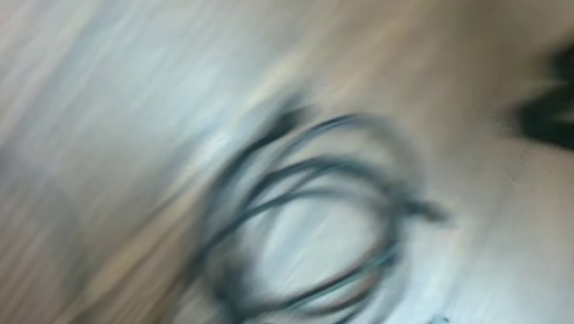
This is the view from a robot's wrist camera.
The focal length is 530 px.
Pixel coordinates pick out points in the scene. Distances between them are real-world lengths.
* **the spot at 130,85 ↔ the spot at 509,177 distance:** 25.8 centimetres.
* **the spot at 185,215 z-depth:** 32.0 centimetres.
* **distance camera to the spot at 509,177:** 36.6 centimetres.
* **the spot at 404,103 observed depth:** 35.0 centimetres.
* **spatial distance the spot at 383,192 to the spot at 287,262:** 7.7 centimetres.
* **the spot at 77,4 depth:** 31.0 centimetres.
